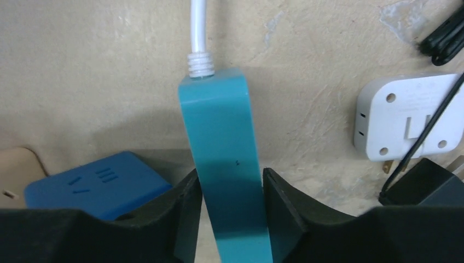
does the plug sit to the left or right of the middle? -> left
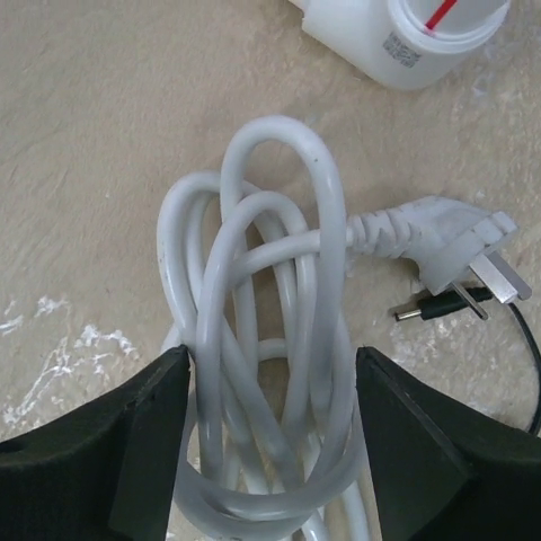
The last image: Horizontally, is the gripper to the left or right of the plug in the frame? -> left
